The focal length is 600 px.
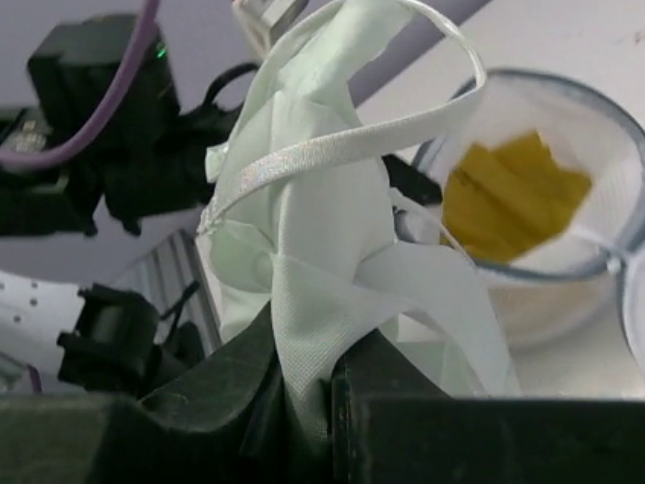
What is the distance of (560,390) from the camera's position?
40.3cm

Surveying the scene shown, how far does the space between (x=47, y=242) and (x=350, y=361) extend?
0.784 metres

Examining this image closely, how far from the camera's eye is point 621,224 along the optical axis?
0.422 metres

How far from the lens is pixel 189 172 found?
0.357 metres

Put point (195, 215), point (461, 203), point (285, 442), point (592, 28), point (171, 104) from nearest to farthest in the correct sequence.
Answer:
point (285, 442), point (171, 104), point (461, 203), point (592, 28), point (195, 215)

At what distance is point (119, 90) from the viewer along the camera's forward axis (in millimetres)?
303

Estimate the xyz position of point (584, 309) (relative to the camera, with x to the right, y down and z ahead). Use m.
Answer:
(0.190, 0.049, 0.427)

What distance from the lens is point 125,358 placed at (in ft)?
1.665

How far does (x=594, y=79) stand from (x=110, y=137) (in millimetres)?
461

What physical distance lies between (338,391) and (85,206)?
1.056 feet

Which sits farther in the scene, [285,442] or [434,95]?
[434,95]

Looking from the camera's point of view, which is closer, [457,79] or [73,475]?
[73,475]

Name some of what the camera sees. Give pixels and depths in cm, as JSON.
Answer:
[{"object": "open bag", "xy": [556, 291], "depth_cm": 45.2}, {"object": "bra", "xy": [315, 192], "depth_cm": 10.5}]

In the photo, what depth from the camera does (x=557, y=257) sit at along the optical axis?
434mm

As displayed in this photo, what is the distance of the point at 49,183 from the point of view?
34.9 centimetres

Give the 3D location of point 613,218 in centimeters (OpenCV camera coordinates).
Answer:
(21.3, -1.7, 42.8)

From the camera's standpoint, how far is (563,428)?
1.29 inches

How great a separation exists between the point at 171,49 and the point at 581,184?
0.499m
